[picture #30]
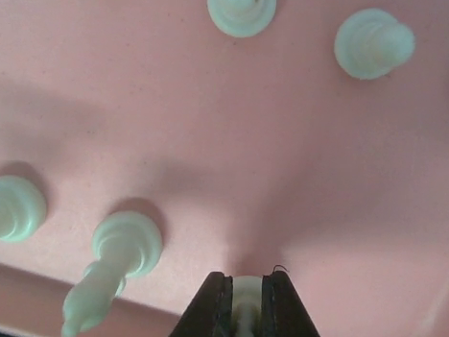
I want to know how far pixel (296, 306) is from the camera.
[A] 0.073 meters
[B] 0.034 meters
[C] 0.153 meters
A

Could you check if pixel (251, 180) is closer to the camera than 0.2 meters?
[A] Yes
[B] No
A

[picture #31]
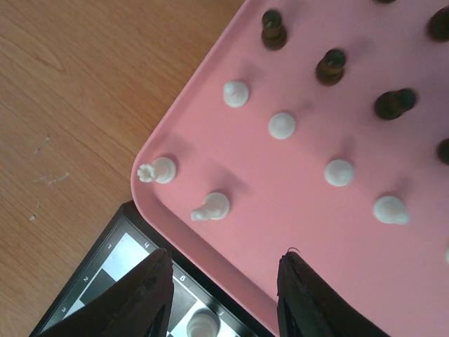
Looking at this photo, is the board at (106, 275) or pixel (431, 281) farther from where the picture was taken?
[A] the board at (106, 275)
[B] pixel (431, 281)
A

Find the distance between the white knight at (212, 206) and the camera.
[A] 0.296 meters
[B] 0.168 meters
B

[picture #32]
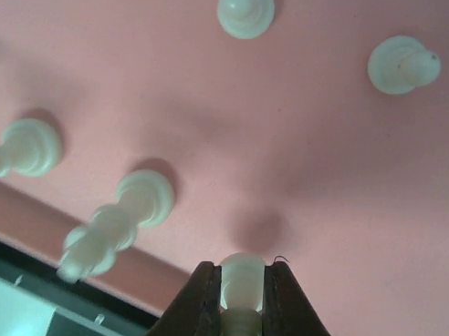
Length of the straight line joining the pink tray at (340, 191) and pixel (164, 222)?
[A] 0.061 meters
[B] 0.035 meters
A

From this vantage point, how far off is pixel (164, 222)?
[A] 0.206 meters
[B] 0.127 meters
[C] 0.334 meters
B

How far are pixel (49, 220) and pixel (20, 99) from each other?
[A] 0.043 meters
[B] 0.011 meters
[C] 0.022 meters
A

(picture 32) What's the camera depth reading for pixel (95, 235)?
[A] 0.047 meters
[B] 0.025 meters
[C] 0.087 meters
C

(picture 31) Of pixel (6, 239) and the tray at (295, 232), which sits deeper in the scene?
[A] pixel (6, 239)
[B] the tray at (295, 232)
A

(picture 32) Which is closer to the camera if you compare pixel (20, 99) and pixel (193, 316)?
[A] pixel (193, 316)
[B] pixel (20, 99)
A

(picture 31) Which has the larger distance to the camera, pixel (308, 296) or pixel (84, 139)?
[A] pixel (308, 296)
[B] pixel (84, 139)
B

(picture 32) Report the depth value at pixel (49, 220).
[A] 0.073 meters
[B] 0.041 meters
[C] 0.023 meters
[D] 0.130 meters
D

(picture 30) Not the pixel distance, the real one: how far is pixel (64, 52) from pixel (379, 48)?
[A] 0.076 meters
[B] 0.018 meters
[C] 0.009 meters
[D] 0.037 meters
A

